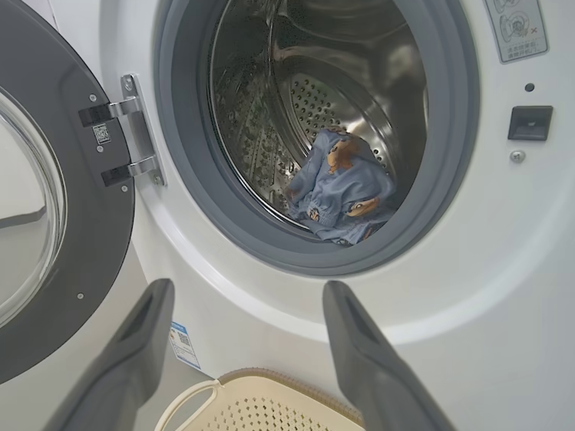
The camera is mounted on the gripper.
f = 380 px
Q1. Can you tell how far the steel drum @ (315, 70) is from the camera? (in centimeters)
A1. Around 72.3 centimeters.

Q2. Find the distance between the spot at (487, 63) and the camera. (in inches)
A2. Around 10.7 inches.

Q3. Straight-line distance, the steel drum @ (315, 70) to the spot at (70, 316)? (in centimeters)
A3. Around 58.0 centimeters.

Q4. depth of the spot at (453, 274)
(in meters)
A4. Around 0.340 meters.

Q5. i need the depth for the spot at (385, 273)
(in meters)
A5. Around 0.378 meters.

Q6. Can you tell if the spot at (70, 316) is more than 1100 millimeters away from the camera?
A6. No.

